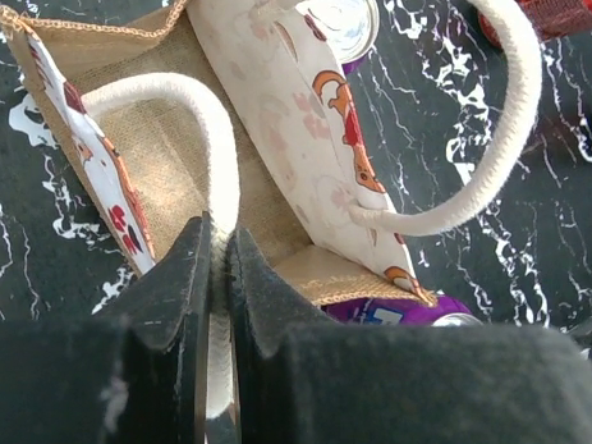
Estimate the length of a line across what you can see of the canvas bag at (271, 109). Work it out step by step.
True size: about 20.0 cm
Edges: (4, 31), (505, 178)
Size in the image = sqrt((505 - 4)^2 + (178 - 31)^2) = 522 px
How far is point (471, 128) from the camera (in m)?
0.438
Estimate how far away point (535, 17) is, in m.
0.384
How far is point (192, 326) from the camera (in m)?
0.075
